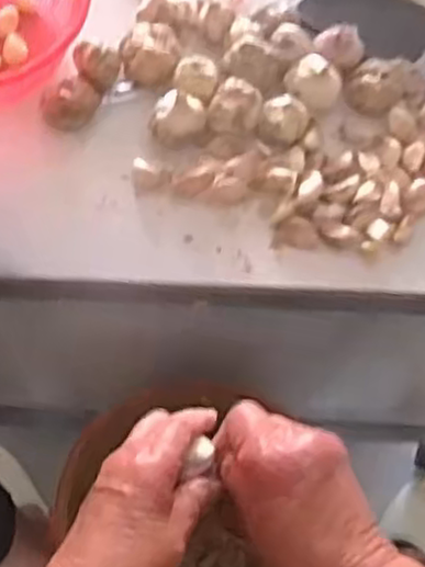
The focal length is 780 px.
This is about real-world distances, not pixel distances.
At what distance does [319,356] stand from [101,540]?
493 mm

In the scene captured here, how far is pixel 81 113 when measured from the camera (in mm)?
571

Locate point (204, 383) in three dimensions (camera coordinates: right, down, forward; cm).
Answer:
(-0.9, 11.6, 89.4)

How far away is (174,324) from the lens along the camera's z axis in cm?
89.1

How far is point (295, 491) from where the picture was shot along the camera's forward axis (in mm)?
378

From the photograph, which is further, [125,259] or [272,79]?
[272,79]

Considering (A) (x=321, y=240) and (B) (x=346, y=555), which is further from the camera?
(A) (x=321, y=240)

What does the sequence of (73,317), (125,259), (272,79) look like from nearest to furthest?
(125,259)
(272,79)
(73,317)

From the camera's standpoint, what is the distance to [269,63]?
0.589 meters

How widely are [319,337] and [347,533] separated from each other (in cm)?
45.0

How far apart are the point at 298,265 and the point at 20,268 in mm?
194

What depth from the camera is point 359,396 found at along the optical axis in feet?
2.781

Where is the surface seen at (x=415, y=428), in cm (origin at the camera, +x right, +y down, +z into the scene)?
(22.2, 16.1, 87.4)

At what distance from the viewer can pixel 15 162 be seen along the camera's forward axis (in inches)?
22.83

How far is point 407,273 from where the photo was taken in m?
0.551

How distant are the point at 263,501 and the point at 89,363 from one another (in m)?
0.549

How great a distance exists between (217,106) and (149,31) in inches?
3.34

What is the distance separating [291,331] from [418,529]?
266 millimetres

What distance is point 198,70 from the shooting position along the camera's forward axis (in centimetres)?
58.4

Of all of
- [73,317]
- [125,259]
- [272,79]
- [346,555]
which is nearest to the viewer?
[346,555]

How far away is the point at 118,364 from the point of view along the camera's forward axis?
2.961 ft

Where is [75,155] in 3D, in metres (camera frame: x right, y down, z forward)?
(-0.103, -0.095, 0.579)

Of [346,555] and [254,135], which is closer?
[346,555]
